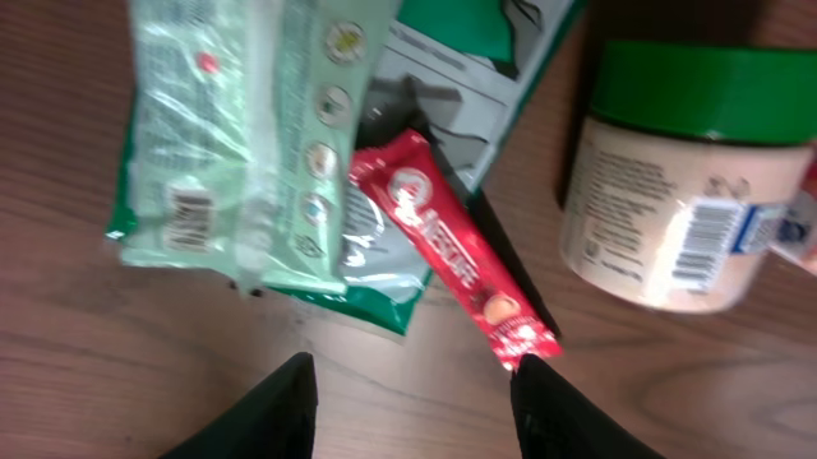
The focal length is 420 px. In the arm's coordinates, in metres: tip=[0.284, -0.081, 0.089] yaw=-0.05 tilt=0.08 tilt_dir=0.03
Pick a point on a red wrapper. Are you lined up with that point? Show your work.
Red wrapper: pixel (396, 174)
Going straight down, the gripper lands at: (394, 228)
Offset right in the picture: about 0.001 m
Offset up in the picture: about 0.023 m
Picture right, in the arm's axes = (cos(yaw), sin(yaw)) = (cos(-0.05), sin(-0.05)) = (0.999, -0.050)
Picture up, in the arm's axes = (-sin(yaw), cos(yaw)) = (0.050, 0.999)
Move = offset right * picture right + offset up * picture up = 0.001 * (0.999, -0.050) + 0.023 * (0.050, 0.999) = (0.002, 0.023) m
Goal = tip + move = (0.284, -0.081) + (0.002, 0.023) = (0.286, -0.058) m
Length of the move = sqrt(0.002^2 + 0.023^2) = 0.023 m
Lined up (within 0.02 m)? 0.023 >= 0.02, so no
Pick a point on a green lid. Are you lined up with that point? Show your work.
Green lid: pixel (728, 94)
Going straight down, the gripper lands at: (394, 228)
Offset right in the picture: about 0.092 m
Offset up in the picture: about 0.057 m
Picture right, in the arm's axes = (cos(yaw), sin(yaw)) = (cos(-0.05), sin(-0.05)) = (0.999, -0.050)
Picture up, in the arm's axes = (-sin(yaw), cos(yaw)) = (0.050, 0.999)
Move = offset right * picture right + offset up * picture up = 0.092 * (0.999, -0.050) + 0.057 * (0.050, 0.999) = (0.095, 0.052) m
Goal = tip + move = (0.284, -0.081) + (0.095, 0.052) = (0.379, -0.029) m
Length of the move = sqrt(0.095^2 + 0.052^2) = 0.108 m
Lined up (within 0.02 m)? 0.108 >= 0.02, so no
